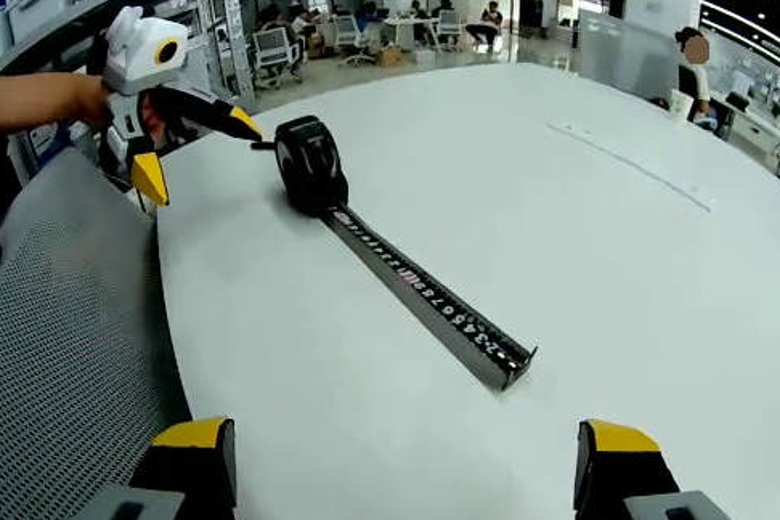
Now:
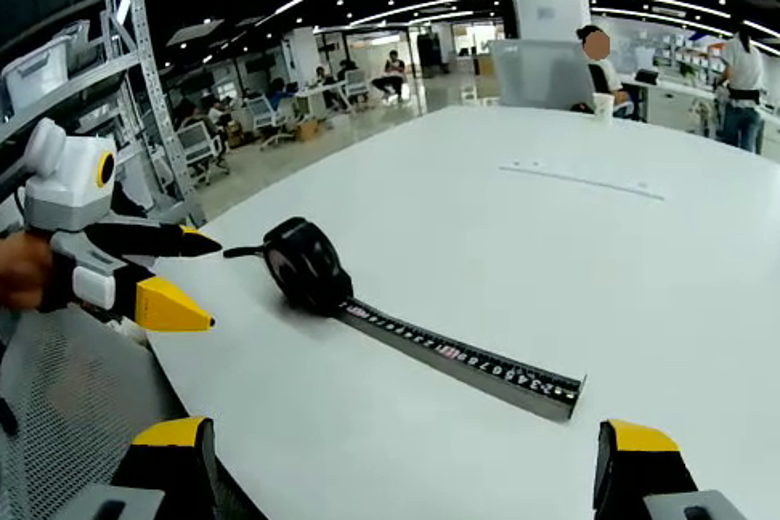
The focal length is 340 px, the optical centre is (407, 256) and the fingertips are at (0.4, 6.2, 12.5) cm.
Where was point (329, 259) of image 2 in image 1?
[327, 159]
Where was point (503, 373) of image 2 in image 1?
[452, 315]
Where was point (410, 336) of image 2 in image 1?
[380, 252]
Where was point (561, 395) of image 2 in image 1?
[503, 360]
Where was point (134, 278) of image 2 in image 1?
[137, 150]
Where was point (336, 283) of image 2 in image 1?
[331, 185]
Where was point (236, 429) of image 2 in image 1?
[198, 310]
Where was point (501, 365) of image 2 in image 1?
[455, 306]
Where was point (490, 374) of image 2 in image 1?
[439, 312]
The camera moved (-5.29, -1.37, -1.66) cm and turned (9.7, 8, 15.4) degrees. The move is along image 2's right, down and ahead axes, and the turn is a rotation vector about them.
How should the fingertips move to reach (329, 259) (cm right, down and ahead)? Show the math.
Same point in image 1: (327, 159)
Lens distortion: small
Without the rotation = (327, 159) rotated by (-9.7, -8, -15.4) degrees = (262, 247)
Shift in x = 262 - 329 = -67 px
Pixels from centre = 262 - 407 = -145 px
Depth = (focal length × move right - pixels from centre × move ahead) / shift = (340 × (-5.29) - (-145) × (-1.66)) / (-67) = (-1798.6 - 240.7) / (-67) = -2039.3 / (-67) = 30.4 cm
Right of the camera = (x - centre x) × depth / focal length = (329 - 407) × 30.4 / 340 = -7.0 cm
Down from the camera = (y - centre y) × depth / focal length = (259 - 256) × 30.4 / 340 = 0.3 cm
Offset = (right, down, depth) - fingertips = (-7.0, 0.3, 30.4) - (0.4, 6.2, 12.5) = (-7.4, -5.9, 17.9) cm
Between the fingers? no
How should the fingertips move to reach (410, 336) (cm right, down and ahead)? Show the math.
Same point in image 1: (380, 252)
Lens distortion: small
Without the rotation = (380, 252) rotated by (-9.7, -8, -15.4) degrees = (339, 324)
Shift in x = 339 - 410 = -71 px
Pixels from centre = 339 - 407 = -68 px
Depth = (focal length × move right - pixels from centre × move ahead) / shift = (340 × (-5.29) - (-68) × (-1.66)) / (-71) = (-1798.6 - 112.88) / (-71) = -1911.48 / (-71) = 26.9 cm
Right of the camera = (x - centre x) × depth / focal length = (410 - 407) × 26.9 / 340 = 0.2 cm
Down from the camera = (y - centre y) × depth / focal length = (336 - 256) × 26.9 / 340 = 6.3 cm
Offset = (right, down, depth) - fingertips = (0.2, 6.3, 26.9) - (0.4, 6.2, 12.5) = (-0.2, 0.1, 14.4) cm
Between the fingers? no
